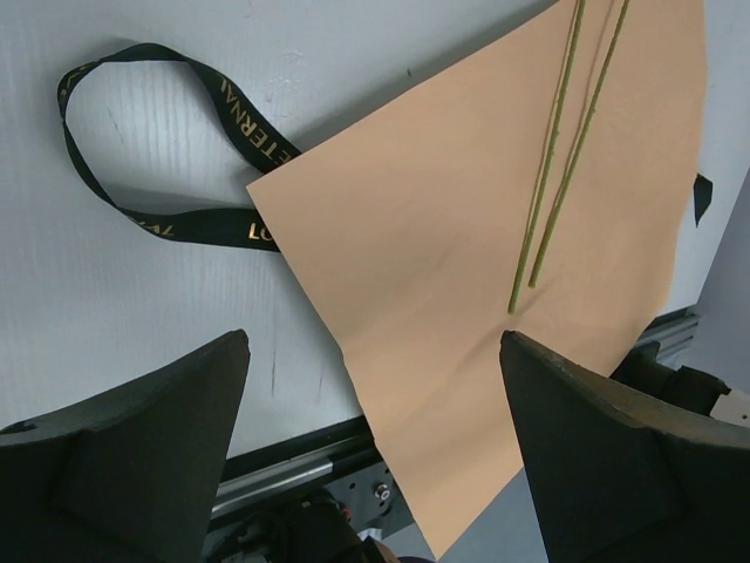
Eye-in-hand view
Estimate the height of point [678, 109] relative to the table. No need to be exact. Its height is 2 centimeters.
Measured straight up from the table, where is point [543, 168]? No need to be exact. Its height is 0 centimeters.
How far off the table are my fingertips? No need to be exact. The drop is 15 centimeters.
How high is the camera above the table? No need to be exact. The camera is at 25 centimeters.
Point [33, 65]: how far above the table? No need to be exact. Its height is 0 centimeters.
